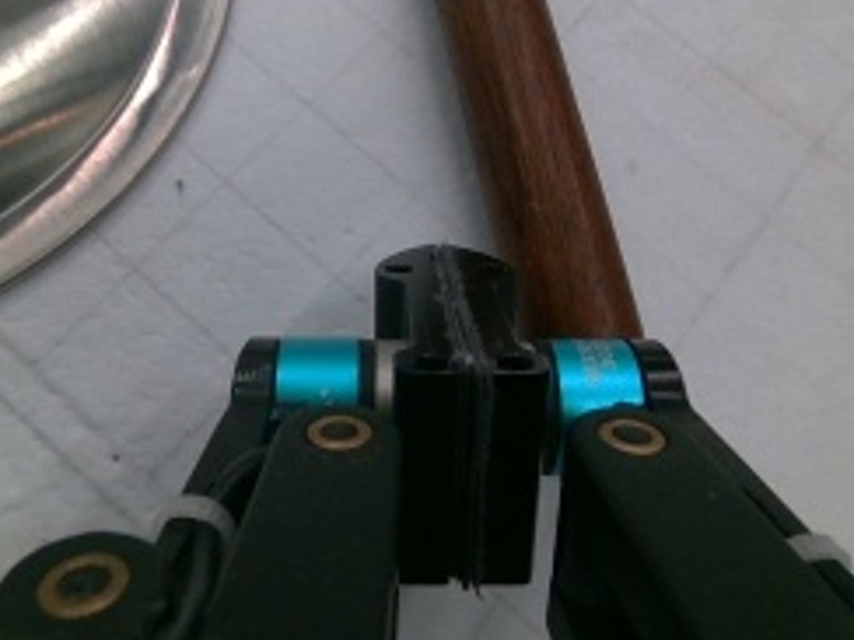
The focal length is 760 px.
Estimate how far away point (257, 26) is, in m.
0.129
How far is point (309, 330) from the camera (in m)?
0.114
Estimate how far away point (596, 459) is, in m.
0.065
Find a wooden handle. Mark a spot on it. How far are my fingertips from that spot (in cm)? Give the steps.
Where the fingertips would meet: at (429, 326), depth ≈ 11.4 cm
Wooden handle: at (547, 201), depth ≈ 10.1 cm
Forward = object depth − fingertip depth = 10.1 − 11.4 = -1.3 cm
Right of the fingertips ≈ 1.5 cm
Down from the fingertips ≈ -1.7 cm
Straight-line distance = √(forward² + right² + down²) = √((-1.3)² + 1.5² + (-1.7)²) = 2.6 cm
